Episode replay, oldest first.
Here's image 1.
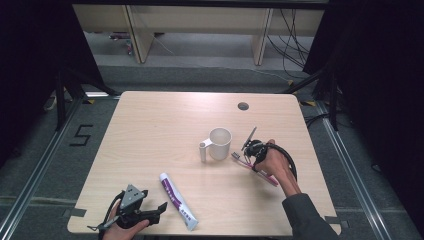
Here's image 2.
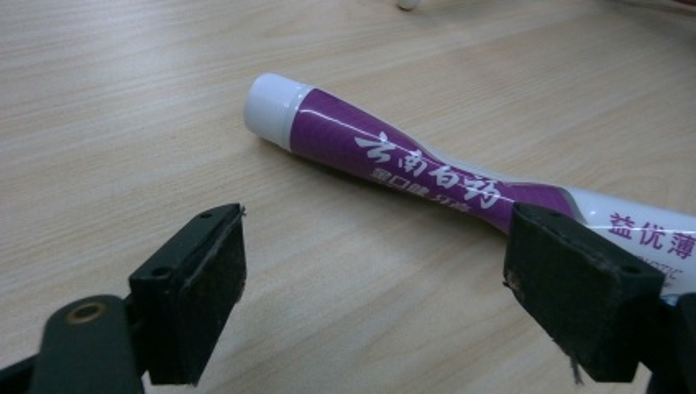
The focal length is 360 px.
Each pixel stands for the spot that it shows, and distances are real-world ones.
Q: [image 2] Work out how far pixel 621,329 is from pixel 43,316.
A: Estimated: 14.7cm.
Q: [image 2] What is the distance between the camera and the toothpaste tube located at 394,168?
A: I'd estimate 13.1cm.
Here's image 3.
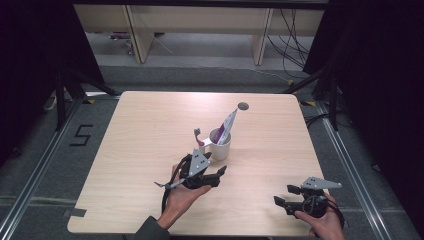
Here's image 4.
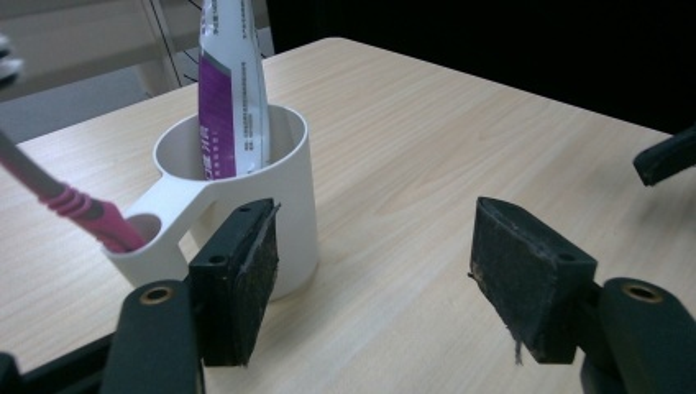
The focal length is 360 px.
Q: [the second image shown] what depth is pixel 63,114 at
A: Somewhere near 15.2cm.
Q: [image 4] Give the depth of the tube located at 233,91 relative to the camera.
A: 17.7cm or so.
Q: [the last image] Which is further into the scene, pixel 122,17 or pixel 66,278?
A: The more distant is pixel 122,17.
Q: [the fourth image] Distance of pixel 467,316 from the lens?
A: Estimated at 20.8cm.
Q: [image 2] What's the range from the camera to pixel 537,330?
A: Roughly 12.7cm.
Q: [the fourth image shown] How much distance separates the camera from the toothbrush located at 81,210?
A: Close to 10.4cm.
